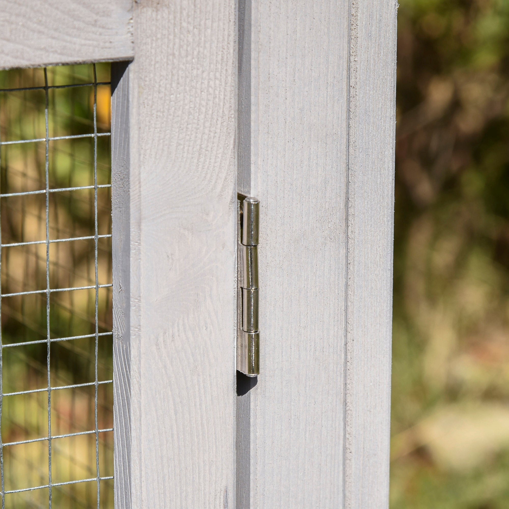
I need to know if the hinge pin is closer than 50 cm to the camera.
1. Yes
2. No
=> 1
What is the depth value of the point at 119,292?
1. 51.3 cm
2. 28.4 cm
=> 2
Range to the point at 195,332?
1. 13.1 cm
2. 2.8 cm
3. 28.6 cm
4. 6.0 cm
=> 3
Estimate depth: the point at 207,320.
1. 28.7 cm
2. 61.8 cm
3. 6.2 cm
4. 13.3 cm
=> 1
What distance is the point at 325,86 from the camera at?
1. 29.1 cm
2. 62.0 cm
3. 6.4 cm
4. 13.7 cm
=> 1
How far apart, point to point, are the point at 119,292 and the hinge pin seen at 249,288?
1. 1.7 cm
2. 3.5 cm
3. 7.0 cm
=> 2
If you stretched a string from the point at 195,332 straight to the point at 207,320, how long would it be?
=> 0.5 cm
